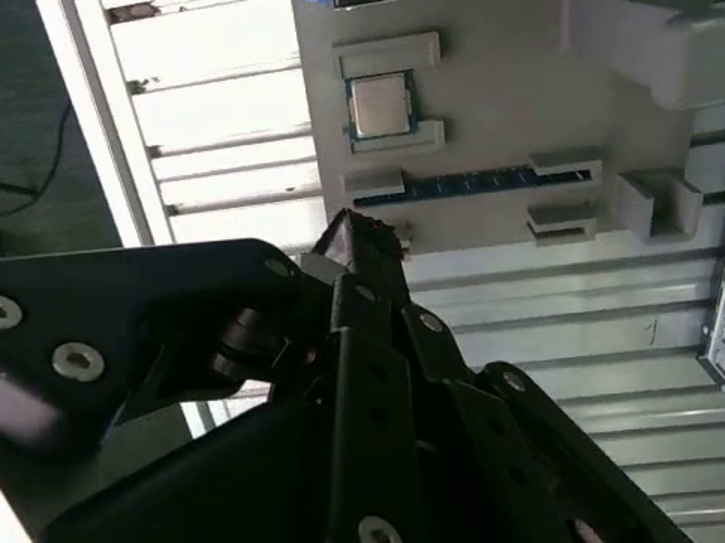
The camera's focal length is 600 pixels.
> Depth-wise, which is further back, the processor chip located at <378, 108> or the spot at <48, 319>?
processor chip located at <378, 108>
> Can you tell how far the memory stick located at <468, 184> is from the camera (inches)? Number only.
14
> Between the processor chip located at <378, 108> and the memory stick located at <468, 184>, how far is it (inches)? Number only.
3
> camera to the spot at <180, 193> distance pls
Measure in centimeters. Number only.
38
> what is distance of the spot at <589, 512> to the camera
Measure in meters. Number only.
0.10
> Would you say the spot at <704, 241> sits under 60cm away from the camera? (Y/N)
Y
